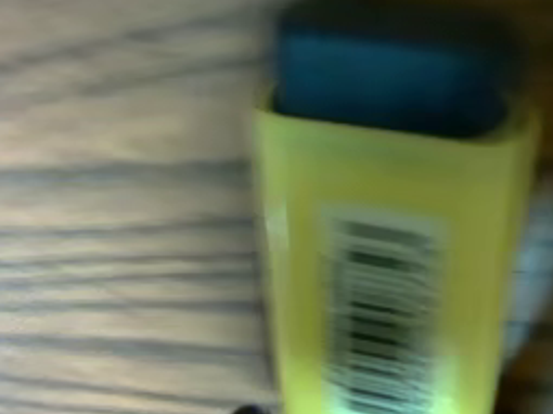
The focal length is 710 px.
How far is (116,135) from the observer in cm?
9.0

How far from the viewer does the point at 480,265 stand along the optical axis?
0.066 meters

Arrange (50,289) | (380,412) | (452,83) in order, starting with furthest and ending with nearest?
(50,289), (380,412), (452,83)

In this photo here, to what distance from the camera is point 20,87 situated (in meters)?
0.092

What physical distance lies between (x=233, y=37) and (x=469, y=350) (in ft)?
0.136

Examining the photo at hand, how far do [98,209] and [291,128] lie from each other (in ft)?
0.134

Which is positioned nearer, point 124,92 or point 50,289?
point 124,92

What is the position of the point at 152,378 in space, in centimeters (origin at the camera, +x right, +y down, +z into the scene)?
(-1.9, 2.7, 11.5)

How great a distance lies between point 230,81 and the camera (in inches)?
3.11

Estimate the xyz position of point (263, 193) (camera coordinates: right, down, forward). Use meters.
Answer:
(-0.001, -0.001, 0.073)

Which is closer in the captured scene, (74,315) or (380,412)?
(380,412)

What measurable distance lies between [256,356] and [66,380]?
1.52 inches

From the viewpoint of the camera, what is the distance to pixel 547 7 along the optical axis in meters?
0.061

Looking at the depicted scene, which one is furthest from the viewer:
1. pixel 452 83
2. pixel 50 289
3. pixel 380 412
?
pixel 50 289

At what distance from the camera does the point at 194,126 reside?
3.33 inches

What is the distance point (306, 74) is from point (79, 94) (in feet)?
0.115

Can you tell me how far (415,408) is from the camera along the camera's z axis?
78 millimetres

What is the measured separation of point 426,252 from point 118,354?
64 millimetres

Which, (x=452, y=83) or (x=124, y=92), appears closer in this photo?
(x=452, y=83)

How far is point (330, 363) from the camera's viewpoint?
0.080m

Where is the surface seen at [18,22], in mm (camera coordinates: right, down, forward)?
(-29, -21, 86)

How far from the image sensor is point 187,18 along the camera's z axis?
77 millimetres
